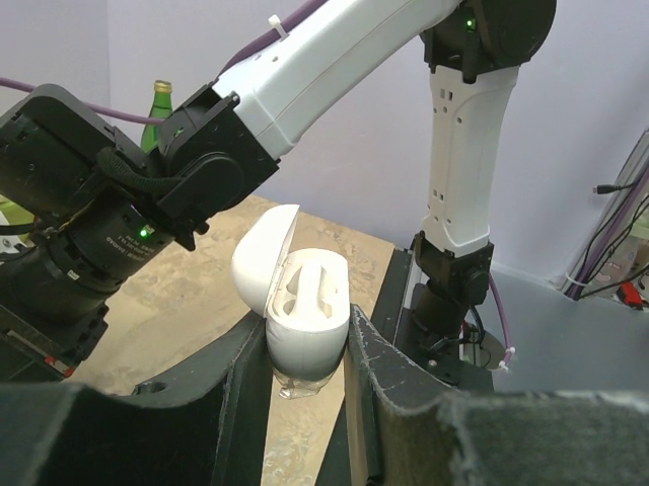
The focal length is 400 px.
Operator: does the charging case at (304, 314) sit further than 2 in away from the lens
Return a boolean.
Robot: True
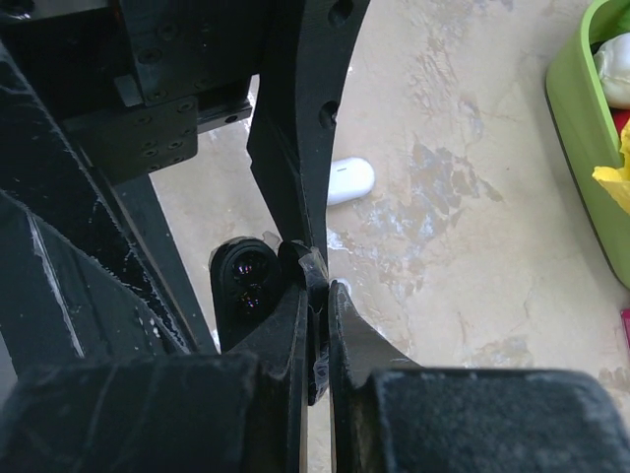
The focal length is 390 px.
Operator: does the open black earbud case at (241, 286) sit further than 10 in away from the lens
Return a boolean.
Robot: False
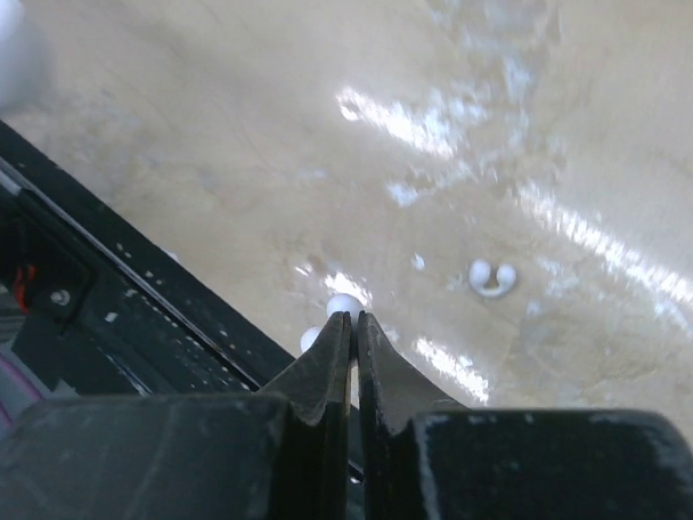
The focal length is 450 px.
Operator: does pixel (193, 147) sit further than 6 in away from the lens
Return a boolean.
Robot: True
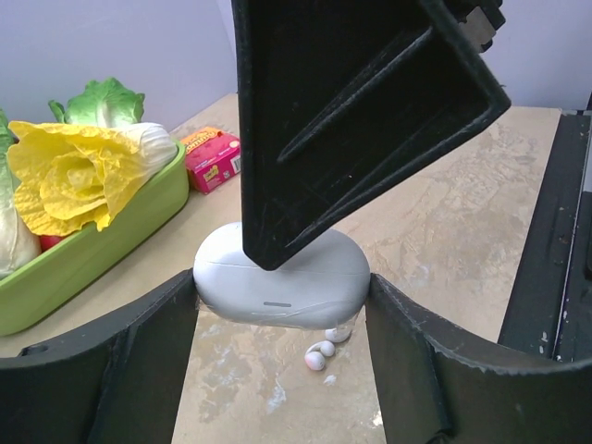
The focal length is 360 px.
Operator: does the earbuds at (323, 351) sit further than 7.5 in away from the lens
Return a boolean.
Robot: True
